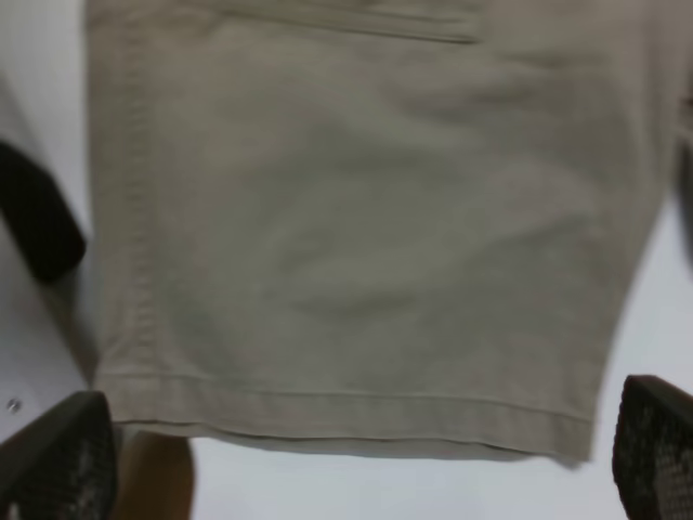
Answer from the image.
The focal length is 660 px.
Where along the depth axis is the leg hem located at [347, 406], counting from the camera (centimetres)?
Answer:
31.2 centimetres.
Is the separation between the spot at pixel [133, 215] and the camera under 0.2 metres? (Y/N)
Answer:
N.
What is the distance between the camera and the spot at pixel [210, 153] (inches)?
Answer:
11.7 inches.
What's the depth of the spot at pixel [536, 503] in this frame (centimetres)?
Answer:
32.5 centimetres.
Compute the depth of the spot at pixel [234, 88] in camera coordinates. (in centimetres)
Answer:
29.6 centimetres.
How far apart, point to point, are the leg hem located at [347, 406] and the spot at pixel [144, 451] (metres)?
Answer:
0.095 metres.
